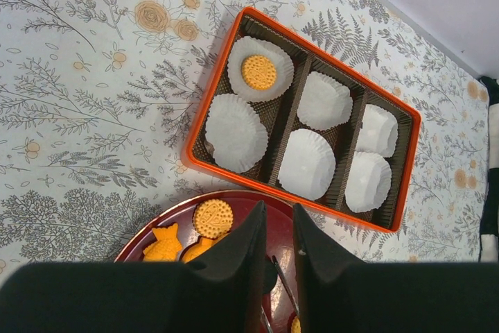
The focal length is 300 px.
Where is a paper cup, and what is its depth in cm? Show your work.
Location: (235, 128)
Edges: (211, 144), (258, 118)
Span in the image = sqrt((258 - 211)**2 + (144 - 118)**2) = 54 px
Actual span ~ 7.1 cm
Distance = focal length * actual span / span in the image = 300 * 7.1 / 54 = 39.4 cm
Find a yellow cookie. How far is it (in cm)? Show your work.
Location: (260, 73)
Edges: (242, 72), (276, 72)
Span in the image = 276 - 242 = 34 px
Actual span ~ 4.7 cm
Distance = focal length * actual span / span in the image = 300 * 4.7 / 34 = 41.5 cm
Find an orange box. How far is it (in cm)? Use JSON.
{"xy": [254, 24], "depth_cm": 37.8}
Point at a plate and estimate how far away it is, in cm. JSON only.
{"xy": [241, 199], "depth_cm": 38.1}
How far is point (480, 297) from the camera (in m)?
0.031
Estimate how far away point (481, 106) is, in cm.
65.9
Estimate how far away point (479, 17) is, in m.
0.544
